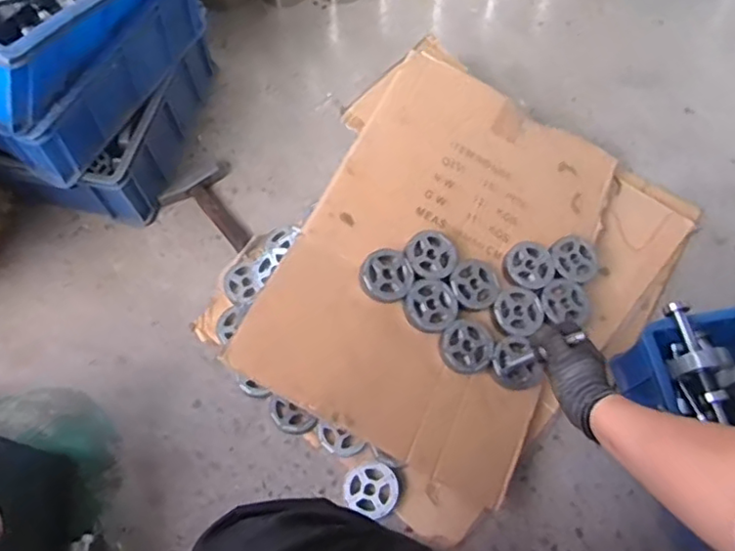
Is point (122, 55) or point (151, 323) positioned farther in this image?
point (151, 323)

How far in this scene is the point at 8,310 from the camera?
1.02 m

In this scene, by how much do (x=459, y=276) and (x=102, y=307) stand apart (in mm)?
591

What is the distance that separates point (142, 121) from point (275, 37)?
0.44m

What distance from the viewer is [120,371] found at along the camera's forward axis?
3.190ft

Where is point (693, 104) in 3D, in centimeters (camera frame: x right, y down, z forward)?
(64.4, -33.9, 119.9)

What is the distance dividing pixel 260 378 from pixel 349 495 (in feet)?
0.71

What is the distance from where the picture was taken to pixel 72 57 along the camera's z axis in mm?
843

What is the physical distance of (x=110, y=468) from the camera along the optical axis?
909 millimetres

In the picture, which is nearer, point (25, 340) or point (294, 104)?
point (25, 340)

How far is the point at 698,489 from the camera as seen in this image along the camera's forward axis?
1.699 feet

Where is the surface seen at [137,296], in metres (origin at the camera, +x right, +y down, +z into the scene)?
(-0.384, 0.035, 1.019)

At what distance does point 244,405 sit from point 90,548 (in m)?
0.28

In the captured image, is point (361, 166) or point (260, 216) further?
point (260, 216)

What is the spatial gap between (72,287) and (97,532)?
0.40 meters

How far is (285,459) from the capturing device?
0.91 m

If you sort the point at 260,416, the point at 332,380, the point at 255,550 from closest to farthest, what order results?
1. the point at 255,550
2. the point at 332,380
3. the point at 260,416

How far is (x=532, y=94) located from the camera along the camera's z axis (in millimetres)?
1228

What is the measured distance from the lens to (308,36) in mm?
1356

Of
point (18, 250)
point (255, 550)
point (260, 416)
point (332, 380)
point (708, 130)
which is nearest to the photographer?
point (255, 550)

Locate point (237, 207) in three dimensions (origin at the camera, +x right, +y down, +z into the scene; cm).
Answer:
(-23.3, -12.2, 109.1)

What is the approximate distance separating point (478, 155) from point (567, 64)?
0.38 metres

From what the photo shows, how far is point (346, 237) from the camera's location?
92.5 cm
